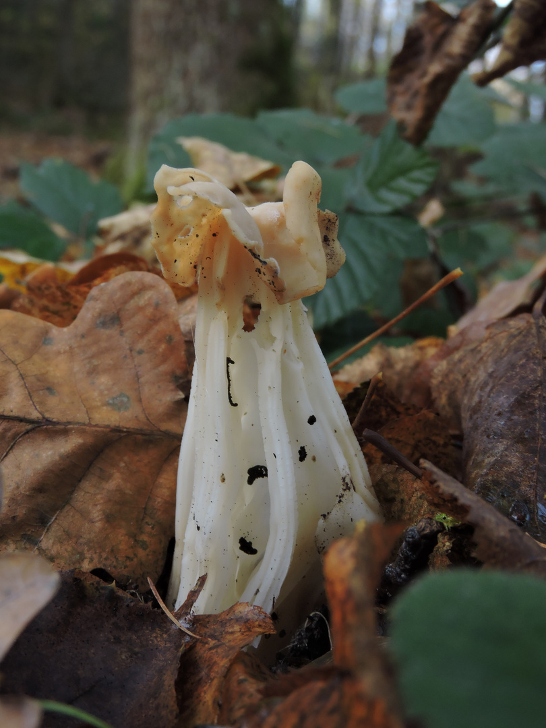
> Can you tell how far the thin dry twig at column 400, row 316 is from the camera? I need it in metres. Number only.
0.184
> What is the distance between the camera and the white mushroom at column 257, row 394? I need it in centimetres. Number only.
15.7
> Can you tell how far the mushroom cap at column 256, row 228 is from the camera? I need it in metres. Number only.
0.145
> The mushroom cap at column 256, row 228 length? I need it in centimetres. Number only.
3.6
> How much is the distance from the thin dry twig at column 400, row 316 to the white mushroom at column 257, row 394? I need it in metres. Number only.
0.046
